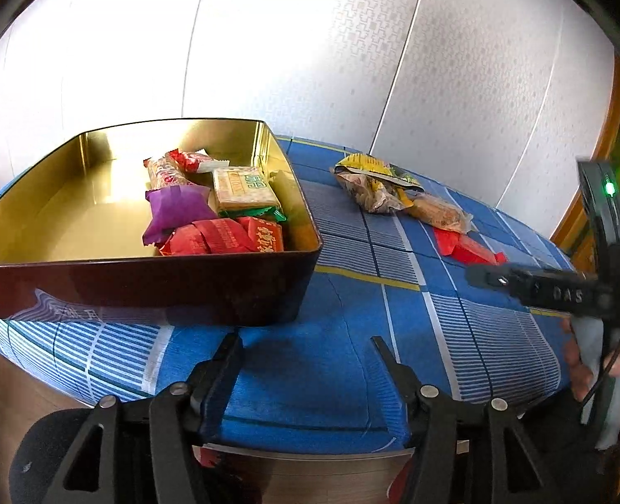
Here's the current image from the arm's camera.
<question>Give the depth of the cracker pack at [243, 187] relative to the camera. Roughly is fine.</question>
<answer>Depth: 203 millimeters.</answer>
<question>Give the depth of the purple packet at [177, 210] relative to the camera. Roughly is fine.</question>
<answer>Depth: 145 millimeters.</answer>
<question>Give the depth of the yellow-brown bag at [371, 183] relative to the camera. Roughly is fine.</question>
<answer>Depth: 276 millimeters.</answer>
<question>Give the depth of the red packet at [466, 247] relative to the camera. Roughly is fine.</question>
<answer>Depth: 243 millimeters.</answer>
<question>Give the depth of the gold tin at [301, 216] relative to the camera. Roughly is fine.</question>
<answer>Depth: 145 millimeters.</answer>
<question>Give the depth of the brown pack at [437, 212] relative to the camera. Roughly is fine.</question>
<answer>Depth: 273 millimeters.</answer>
